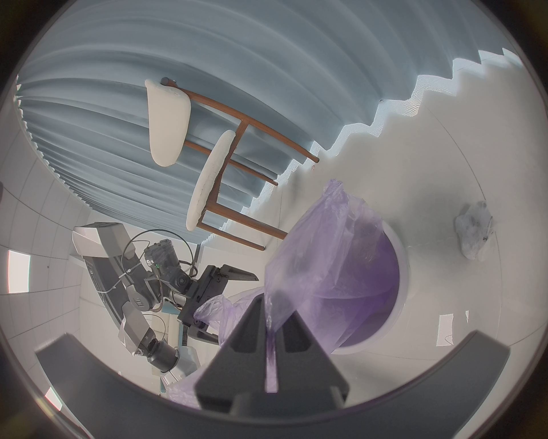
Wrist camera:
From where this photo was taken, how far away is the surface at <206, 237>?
about 269.3 centimeters

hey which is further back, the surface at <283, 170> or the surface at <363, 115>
the surface at <283, 170>

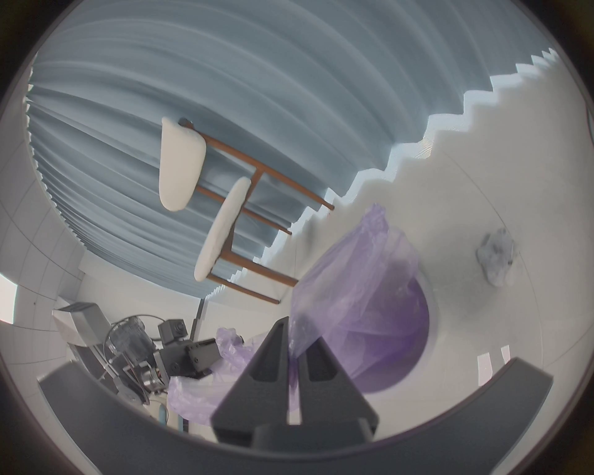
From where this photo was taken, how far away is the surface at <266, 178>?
about 65.8 centimeters

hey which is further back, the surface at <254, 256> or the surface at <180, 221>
the surface at <254, 256>

